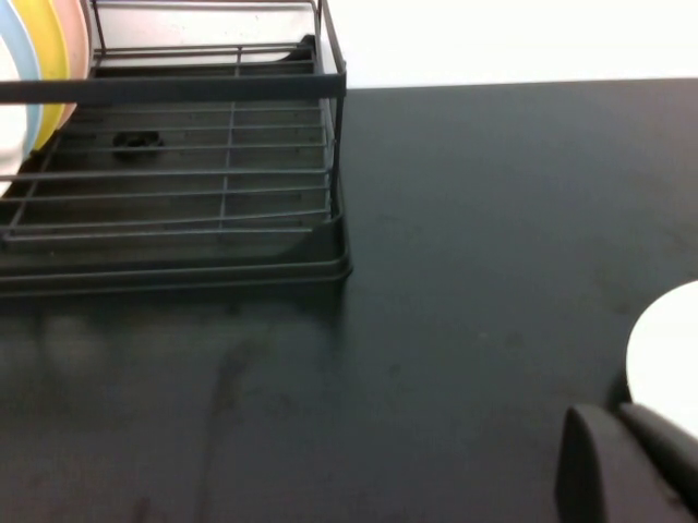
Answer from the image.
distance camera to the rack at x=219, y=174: 502 mm.
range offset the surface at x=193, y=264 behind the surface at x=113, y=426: 87 mm.
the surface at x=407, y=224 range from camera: 487 mm.
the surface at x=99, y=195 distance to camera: 473 mm.
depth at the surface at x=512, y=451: 344 mm.
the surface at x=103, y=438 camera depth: 339 mm.
